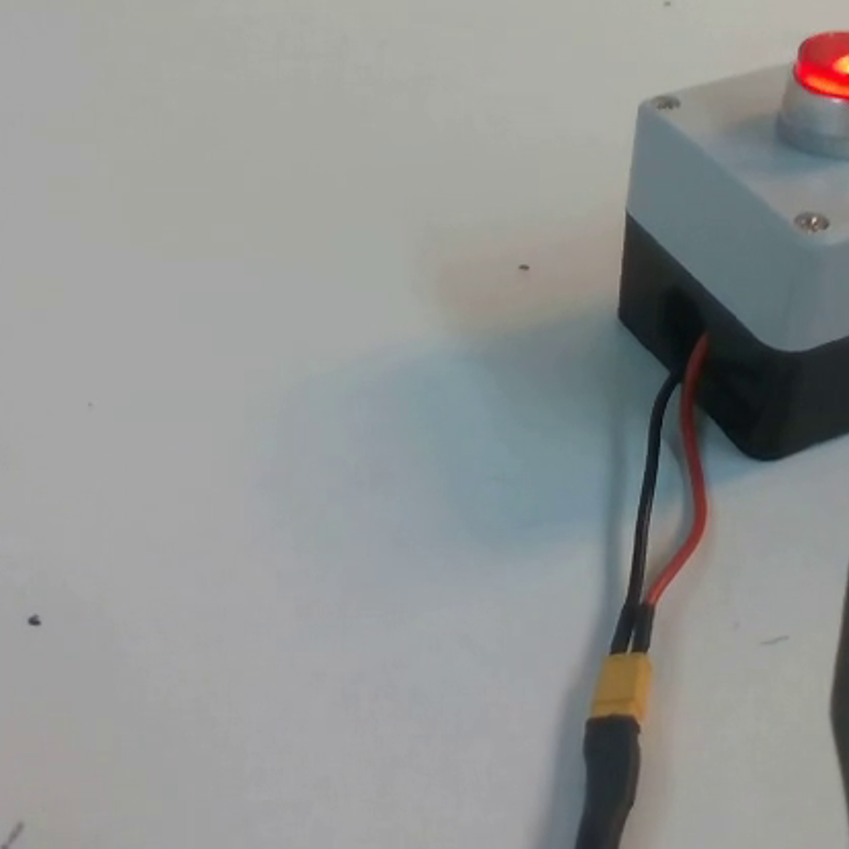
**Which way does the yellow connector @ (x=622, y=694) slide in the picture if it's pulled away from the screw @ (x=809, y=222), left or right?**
left

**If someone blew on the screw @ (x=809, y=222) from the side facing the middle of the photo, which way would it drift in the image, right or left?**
right

